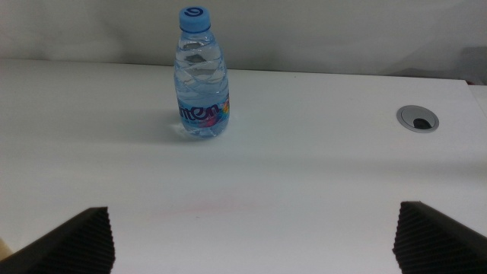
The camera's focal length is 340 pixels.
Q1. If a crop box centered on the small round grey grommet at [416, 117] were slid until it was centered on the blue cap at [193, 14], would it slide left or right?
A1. Left

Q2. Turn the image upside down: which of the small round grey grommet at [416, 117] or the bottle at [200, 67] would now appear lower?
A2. The bottle

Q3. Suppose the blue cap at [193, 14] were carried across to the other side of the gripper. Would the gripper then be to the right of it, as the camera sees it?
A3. No

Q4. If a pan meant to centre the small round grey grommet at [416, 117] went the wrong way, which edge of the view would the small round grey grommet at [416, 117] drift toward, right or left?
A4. Right

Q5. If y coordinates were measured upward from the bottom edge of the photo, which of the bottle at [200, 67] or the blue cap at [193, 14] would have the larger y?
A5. The blue cap

